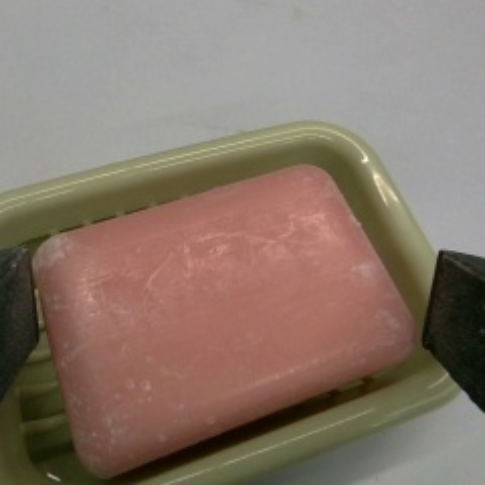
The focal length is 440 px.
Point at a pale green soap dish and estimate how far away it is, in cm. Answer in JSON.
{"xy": [23, 455], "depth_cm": 9.7}
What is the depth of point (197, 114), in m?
0.171
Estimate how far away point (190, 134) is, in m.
0.167
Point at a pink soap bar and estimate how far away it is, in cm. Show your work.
Location: (225, 308)
Opposite edges: (56, 366), (369, 244)
Size in pixels = √((369 − 56)² + (366 − 244)²) = 336 px
True size ≈ 7.3 cm
Depth = focal length × true size / size in pixels = 440 × 7.3 / 336 = 9.6 cm
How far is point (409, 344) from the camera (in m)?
0.094
